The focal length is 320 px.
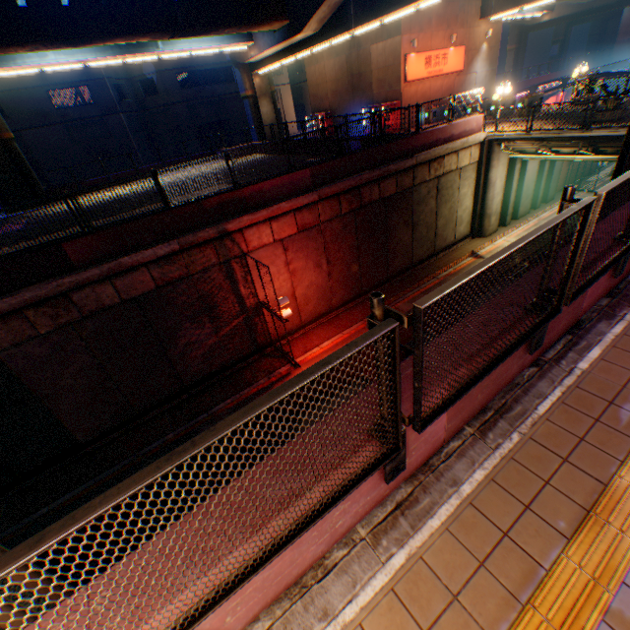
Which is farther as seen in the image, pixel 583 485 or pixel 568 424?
pixel 568 424

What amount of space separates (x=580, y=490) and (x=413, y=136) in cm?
1654

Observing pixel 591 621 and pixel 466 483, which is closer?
pixel 591 621

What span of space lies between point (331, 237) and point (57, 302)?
34.7 feet

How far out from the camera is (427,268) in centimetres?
1905

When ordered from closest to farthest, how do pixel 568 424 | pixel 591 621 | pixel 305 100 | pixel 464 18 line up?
1. pixel 591 621
2. pixel 568 424
3. pixel 464 18
4. pixel 305 100

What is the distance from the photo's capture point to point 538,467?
3.11 m

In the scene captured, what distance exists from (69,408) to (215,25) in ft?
71.8

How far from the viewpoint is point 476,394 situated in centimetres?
343

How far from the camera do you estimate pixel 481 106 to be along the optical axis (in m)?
22.7

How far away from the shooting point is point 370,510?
9.83ft

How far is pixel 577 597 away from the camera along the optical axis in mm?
2324

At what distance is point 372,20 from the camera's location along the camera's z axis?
17500 millimetres

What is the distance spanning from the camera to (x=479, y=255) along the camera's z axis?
19.3 metres

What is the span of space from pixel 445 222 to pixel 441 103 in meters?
13.4

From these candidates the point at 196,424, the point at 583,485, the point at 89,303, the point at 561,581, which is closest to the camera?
the point at 561,581

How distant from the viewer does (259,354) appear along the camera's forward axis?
14836 mm

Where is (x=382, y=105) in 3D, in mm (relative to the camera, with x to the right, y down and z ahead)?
(5214, -16176, 24359)

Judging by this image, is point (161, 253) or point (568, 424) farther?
point (161, 253)

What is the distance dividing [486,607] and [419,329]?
2.27 meters

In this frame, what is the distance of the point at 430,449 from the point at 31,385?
41.0ft

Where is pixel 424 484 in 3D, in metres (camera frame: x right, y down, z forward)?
(1.09, 1.68, 3.12)

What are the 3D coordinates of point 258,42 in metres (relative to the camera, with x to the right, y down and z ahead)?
(-4.35, -20.93, 24.22)
